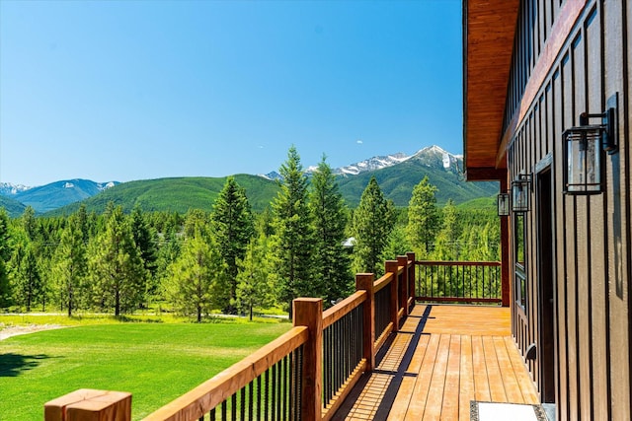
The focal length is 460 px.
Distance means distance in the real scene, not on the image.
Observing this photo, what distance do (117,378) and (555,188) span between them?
17.0 meters

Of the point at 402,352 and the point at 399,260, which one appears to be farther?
the point at 399,260

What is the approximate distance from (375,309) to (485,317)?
3.62 metres

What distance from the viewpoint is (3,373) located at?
61.4 ft

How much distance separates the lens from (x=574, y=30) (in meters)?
2.79

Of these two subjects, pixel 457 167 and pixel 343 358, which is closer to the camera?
pixel 343 358

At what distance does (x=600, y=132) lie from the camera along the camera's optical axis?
2133 millimetres

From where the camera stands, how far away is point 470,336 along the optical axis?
7242 millimetres

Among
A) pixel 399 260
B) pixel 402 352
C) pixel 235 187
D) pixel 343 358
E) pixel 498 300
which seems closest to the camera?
pixel 343 358

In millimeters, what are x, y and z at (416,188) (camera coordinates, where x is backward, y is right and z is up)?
(-42312, 9295, 2015)

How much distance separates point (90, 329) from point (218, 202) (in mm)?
15346

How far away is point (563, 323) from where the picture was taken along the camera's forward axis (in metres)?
3.23

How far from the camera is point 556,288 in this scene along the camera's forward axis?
3.42m

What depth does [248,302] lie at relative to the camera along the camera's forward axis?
35.7m

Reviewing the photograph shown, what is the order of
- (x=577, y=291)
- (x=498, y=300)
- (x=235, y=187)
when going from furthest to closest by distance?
1. (x=235, y=187)
2. (x=498, y=300)
3. (x=577, y=291)

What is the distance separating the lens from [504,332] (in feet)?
24.6

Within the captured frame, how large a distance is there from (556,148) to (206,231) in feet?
123

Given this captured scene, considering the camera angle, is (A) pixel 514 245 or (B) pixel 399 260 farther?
(B) pixel 399 260

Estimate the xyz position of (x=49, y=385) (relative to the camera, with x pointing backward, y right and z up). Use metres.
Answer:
(-16.66, -9.71, -6.42)

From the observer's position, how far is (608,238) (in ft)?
7.13

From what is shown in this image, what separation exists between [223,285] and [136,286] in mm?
7461

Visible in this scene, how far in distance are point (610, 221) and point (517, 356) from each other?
4.53m

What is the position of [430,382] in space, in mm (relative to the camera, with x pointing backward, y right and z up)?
(-5105, 1276, -1923)
